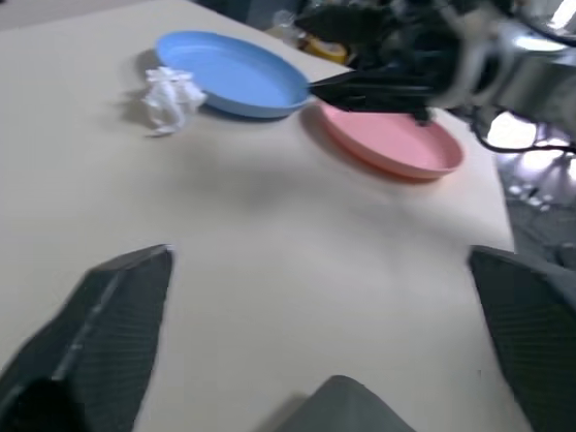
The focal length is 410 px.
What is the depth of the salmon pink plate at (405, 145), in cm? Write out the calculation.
Actual span ≈ 17.6 cm
Edge pixels: (325, 125), (462, 159)
Span in the image = √((462 − 325)² + (159 − 125)²) = 141 px
Distance = focal length × actual span ÷ span in the image = 410 × 17.6 ÷ 141 = 51.2 cm
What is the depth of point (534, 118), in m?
0.298
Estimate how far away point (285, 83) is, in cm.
53.2
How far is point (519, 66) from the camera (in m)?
0.280
